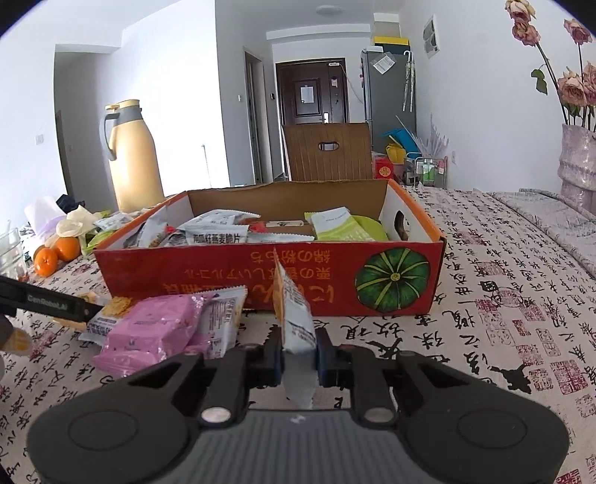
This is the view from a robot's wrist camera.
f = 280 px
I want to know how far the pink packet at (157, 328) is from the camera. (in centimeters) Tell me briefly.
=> Around 16.4 cm.
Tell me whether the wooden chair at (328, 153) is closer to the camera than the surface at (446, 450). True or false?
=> false
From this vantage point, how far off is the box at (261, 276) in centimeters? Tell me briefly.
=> 21.4 cm.
